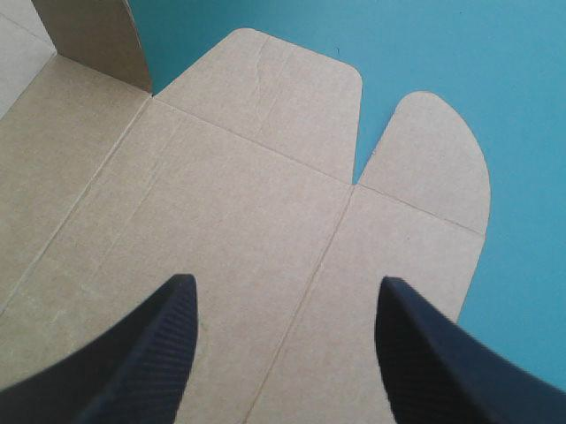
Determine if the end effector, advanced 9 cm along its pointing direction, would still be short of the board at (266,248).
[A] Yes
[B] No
A
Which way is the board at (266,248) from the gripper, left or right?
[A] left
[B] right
A
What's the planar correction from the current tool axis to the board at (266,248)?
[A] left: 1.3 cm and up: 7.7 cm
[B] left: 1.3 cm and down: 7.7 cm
B
